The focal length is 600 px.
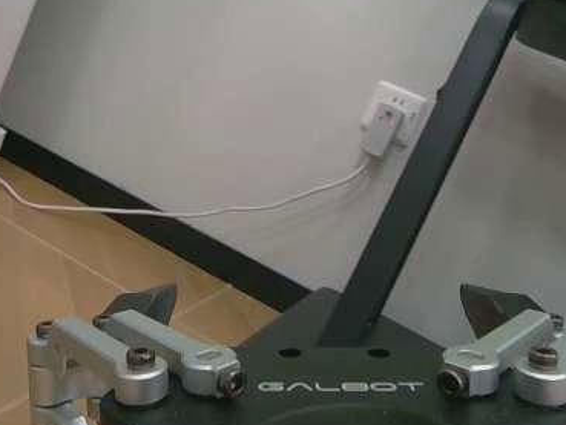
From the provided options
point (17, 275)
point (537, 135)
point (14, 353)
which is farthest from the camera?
point (537, 135)

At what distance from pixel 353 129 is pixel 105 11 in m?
0.535

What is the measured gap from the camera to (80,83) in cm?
115.4

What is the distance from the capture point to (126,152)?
3.726 ft

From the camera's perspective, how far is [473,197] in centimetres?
96.4

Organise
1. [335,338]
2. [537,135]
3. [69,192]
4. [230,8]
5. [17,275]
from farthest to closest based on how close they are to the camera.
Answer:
[69,192] → [230,8] → [537,135] → [17,275] → [335,338]

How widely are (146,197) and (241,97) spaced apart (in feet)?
0.859

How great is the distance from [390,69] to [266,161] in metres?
0.265

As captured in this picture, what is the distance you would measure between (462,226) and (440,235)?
37 millimetres

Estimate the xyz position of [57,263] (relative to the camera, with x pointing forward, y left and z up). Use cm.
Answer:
(87.0, 32.2, -7.1)

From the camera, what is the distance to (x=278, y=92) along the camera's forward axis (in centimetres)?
103.9

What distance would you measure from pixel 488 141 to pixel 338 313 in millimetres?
423

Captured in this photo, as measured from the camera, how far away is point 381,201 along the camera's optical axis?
100.4 cm

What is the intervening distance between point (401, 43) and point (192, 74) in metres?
0.378

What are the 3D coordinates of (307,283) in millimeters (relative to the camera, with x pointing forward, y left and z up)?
(1051, -42, -120)

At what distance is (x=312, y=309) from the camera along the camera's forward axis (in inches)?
34.15

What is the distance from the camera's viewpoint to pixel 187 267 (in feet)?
3.529

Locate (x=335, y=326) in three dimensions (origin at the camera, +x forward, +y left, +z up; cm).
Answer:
(71.1, -6.0, -13.0)

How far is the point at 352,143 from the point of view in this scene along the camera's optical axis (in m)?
1.010

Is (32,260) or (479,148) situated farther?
(479,148)

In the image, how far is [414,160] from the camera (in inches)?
27.96

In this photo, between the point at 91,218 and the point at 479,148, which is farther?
the point at 91,218

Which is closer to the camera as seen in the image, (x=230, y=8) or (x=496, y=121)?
(x=496, y=121)
